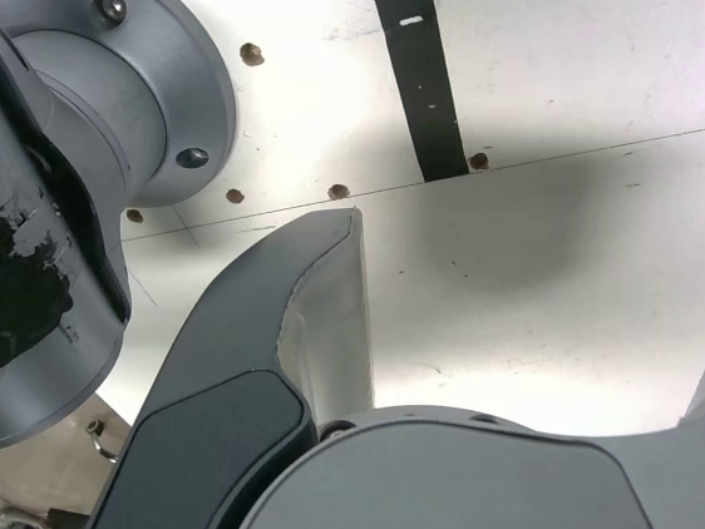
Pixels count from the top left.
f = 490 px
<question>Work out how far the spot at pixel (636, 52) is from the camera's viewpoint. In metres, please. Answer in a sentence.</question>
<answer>The spot at pixel (636, 52) is at a depth of 0.173 meters.</answer>
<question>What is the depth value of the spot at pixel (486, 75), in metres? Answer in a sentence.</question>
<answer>The spot at pixel (486, 75) lies at roughly 0.185 meters from the camera.</answer>
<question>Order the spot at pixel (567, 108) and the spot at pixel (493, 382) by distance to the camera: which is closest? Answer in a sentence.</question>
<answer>Between the spot at pixel (567, 108) and the spot at pixel (493, 382), the lens is nearest to the spot at pixel (567, 108).</answer>
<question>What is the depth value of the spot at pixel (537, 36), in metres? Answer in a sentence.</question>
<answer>Relative to the camera, the spot at pixel (537, 36) sits at a depth of 0.174 meters.</answer>
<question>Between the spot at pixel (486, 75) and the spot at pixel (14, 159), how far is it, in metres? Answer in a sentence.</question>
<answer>The segment joining the spot at pixel (14, 159) and the spot at pixel (486, 75) has a length of 0.157 meters.</answer>
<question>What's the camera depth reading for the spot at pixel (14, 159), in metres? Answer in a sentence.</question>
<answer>The camera sees the spot at pixel (14, 159) at a depth of 0.125 meters.</answer>
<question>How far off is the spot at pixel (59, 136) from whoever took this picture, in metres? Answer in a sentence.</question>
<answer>The spot at pixel (59, 136) is at a depth of 0.138 meters.</answer>
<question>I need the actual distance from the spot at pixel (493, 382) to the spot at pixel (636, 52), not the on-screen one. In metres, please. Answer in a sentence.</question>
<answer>The spot at pixel (493, 382) and the spot at pixel (636, 52) are 0.207 meters apart.</answer>
